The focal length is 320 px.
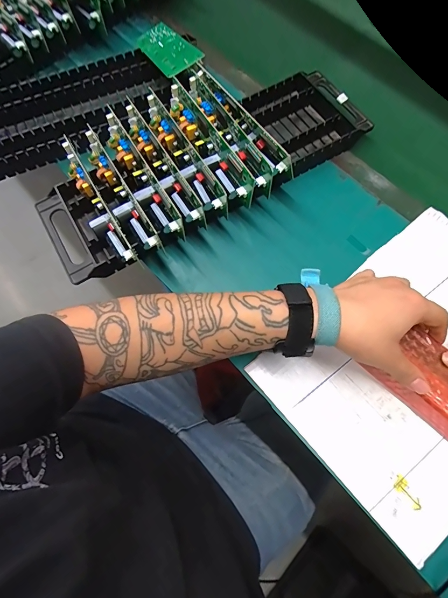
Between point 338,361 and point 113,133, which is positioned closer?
point 338,361

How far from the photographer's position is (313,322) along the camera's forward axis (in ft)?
0.89

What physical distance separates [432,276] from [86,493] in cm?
43.1

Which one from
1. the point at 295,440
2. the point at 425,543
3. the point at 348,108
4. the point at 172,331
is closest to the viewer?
the point at 172,331

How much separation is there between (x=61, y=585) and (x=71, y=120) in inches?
21.20

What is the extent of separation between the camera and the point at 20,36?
0.50 m

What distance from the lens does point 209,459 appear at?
1.520 ft

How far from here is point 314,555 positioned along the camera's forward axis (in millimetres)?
849

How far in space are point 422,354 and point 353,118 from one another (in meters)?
0.35

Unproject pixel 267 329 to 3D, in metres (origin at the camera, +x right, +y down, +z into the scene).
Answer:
(0.037, 0.027, 0.274)

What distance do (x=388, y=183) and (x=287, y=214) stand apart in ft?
0.49

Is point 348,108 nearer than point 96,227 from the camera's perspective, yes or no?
No

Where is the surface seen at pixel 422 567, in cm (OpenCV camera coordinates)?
(18.6, 25.1, 29.7)

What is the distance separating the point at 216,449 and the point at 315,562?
639 mm

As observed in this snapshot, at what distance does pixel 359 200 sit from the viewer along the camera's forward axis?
1.456 ft

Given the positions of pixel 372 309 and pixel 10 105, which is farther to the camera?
pixel 10 105

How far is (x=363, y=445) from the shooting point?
335 millimetres

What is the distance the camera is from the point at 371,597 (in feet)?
2.00

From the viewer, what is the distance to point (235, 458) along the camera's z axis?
0.47 m

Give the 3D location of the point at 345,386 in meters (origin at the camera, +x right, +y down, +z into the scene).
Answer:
(0.135, 0.097, 0.353)

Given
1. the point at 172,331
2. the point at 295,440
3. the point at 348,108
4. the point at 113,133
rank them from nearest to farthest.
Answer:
the point at 172,331 → the point at 113,133 → the point at 348,108 → the point at 295,440

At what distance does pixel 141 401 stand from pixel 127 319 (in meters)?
0.28

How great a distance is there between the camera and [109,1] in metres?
0.54
